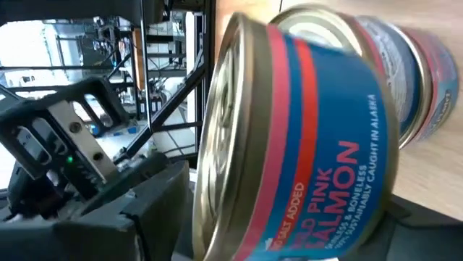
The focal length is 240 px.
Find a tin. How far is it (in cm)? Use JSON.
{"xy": [441, 64], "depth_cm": 12.5}
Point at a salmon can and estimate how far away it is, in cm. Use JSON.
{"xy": [299, 146], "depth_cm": 5.8}
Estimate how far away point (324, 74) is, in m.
0.06
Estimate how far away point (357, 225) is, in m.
0.07
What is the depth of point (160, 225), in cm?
7.1
